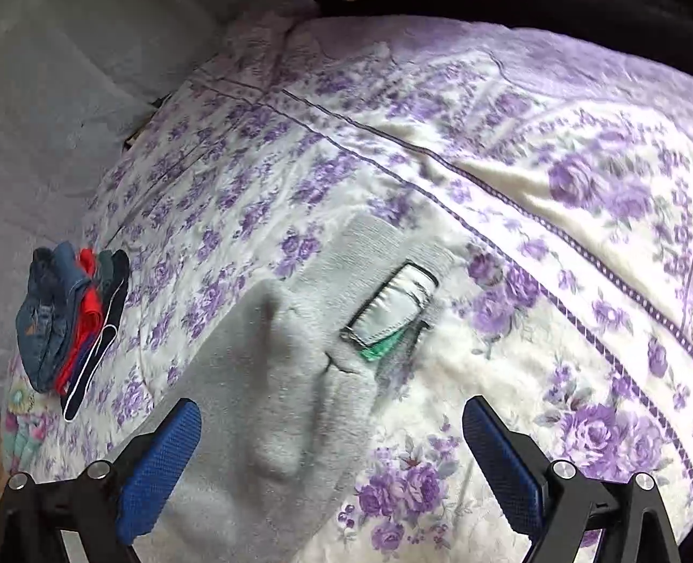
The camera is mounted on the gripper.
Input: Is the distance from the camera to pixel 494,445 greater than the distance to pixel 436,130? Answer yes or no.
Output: no
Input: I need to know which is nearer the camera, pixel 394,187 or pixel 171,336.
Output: pixel 394,187
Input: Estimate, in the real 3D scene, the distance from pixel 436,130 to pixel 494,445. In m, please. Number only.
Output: 0.232
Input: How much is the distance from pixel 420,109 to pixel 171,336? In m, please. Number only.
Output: 0.327
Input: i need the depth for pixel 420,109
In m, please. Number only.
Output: 0.265
